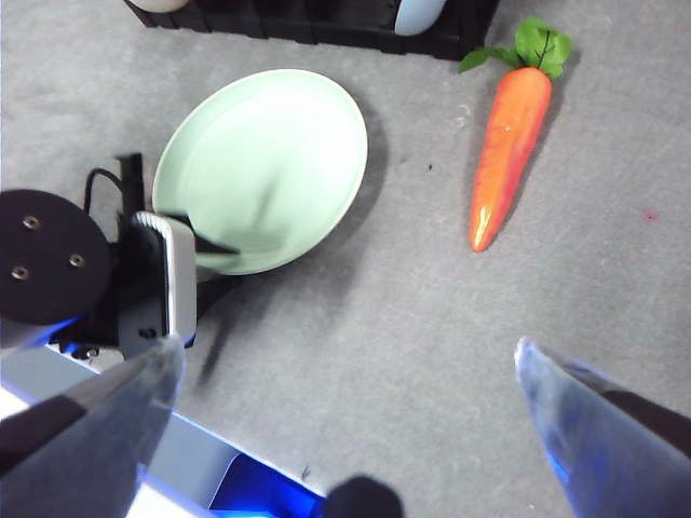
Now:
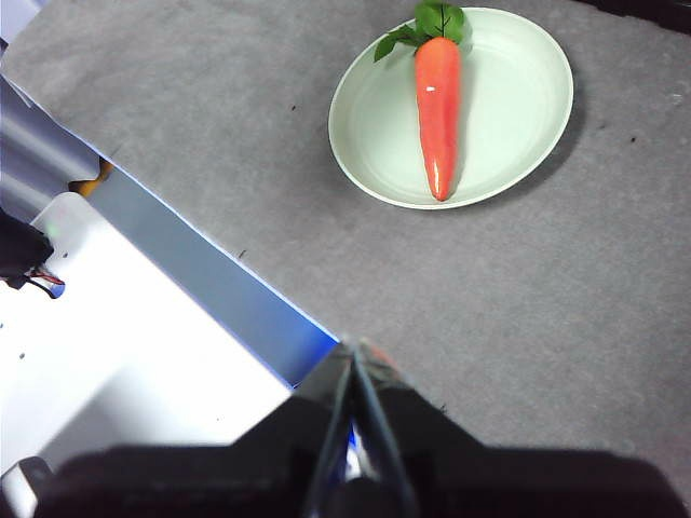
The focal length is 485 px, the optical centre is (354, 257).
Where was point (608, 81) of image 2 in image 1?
[401, 117]
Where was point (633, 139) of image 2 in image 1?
[430, 167]
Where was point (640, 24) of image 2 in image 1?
[420, 58]
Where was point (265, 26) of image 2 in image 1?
[87, 121]
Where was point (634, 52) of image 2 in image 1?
[418, 86]
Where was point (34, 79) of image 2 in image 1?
out of view
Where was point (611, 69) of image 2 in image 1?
[402, 105]
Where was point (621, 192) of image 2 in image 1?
[428, 218]
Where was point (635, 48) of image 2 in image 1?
[419, 81]
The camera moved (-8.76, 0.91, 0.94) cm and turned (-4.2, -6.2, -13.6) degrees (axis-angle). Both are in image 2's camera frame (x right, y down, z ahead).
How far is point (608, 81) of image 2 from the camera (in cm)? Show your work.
Match in image 1: (401, 117)
Lens distortion: small
With the camera's turn undone = (401, 117) rotated by (4.2, 6.2, 13.6) degrees = (494, 97)
Shift in x = 494 - 608 = -114 px
Pixels from centre = 494 - 354 = 140 px
Depth = (focal length · move right - pixels from centre · move ahead) / shift = (485 · (-8.76) - 140 · 0.94) / (-114) = (-4248.6 - 131.6) / (-114) = -4380.2 / (-114) = 38.4 cm
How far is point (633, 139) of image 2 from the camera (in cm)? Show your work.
Match in image 1: (430, 167)
Lens distortion: small
With the camera's turn undone = (430, 167) rotated by (4.2, 6.2, 13.6) degrees = (510, 155)
Shift in x = 510 - 633 = -123 px
Pixels from centre = 510 - 354 = 156 px
Depth = (focal length · move right - pixels from centre · move ahead) / shift = (485 · (-8.76) - 156 · 0.94) / (-123) = (-4248.6 - 146.64) / (-123) = -4395.24 / (-123) = 35.7 cm
